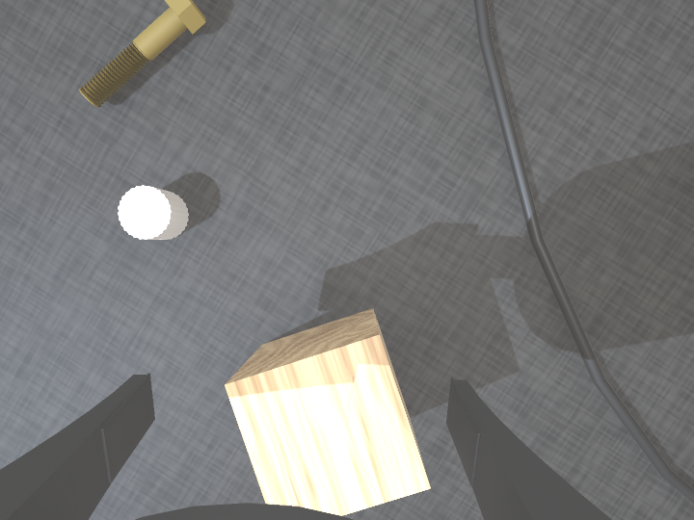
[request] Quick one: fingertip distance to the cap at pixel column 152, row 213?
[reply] Approximately 9.9 cm.
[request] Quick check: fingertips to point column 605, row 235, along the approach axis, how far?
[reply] Approximately 6.2 cm.
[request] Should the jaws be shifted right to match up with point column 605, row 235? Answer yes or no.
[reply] Yes.
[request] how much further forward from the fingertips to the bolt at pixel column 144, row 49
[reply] Approximately 7.6 cm.
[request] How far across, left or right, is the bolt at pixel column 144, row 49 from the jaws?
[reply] Left: 6.9 cm.
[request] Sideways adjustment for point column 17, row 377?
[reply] Left: 13.8 cm.
